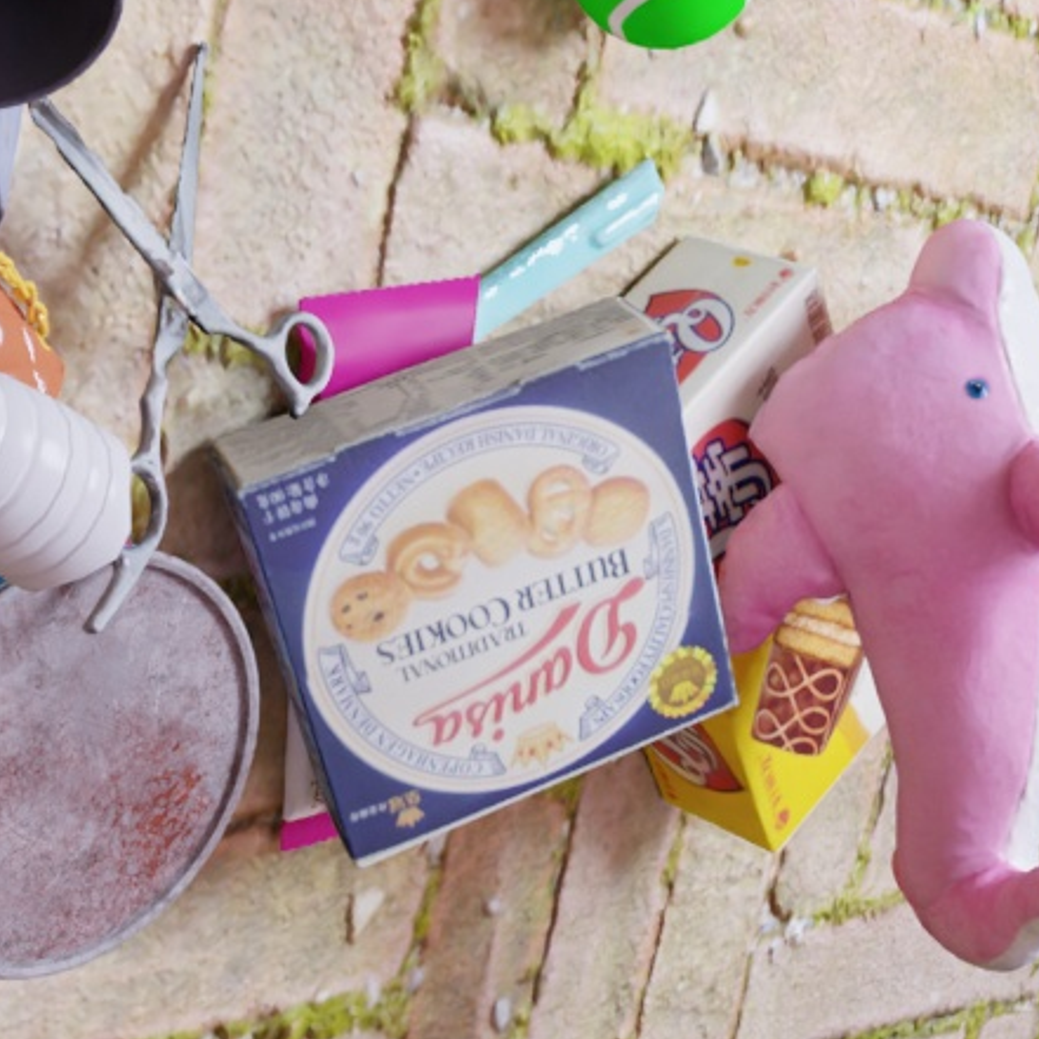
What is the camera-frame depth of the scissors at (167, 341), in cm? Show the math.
Edge pixels: (45, 98), (101, 633)
Actual size across the line of sight ≈ 15.0 cm
Size in pixels = √((101 − 45)² + (633 − 98)²) = 538 px
Focal length ≈ 2160 px
Depth = focal length × actual size ÷ size in pixels = 2160 × 15.0 ÷ 538 = 60.2 cm
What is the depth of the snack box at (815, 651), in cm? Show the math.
Edge pixels: (742, 249), (769, 852)
Actual size across the line of sight ≈ 23.4 cm
Size in pixels = √((769 − 742)² + (852 − 249)²) = 604 px
Depth = focal length × actual size ÷ size in pixels = 2160 × 23.4 ÷ 604 = 83.7 cm
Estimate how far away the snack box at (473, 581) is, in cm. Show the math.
Edge pixels: (278, 654), (700, 506)
Actual size across the line of sight ≈ 14.4 cm
Size in pixels = √((700 − 278)² + (654 − 506)²) = 447 px
Depth = focal length × actual size ÷ size in pixels = 2160 × 14.4 ÷ 447 = 69.6 cm
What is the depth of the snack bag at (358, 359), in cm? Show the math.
Edge pixels: (351, 291), (329, 838)
Actual size across the line of sight ≈ 18.2 cm
Size in pixels = √((351 − 329)² + (838 − 291)²) = 547 px
Depth = focal length × actual size ÷ size in pixels = 2160 × 18.2 ÷ 547 = 71.9 cm
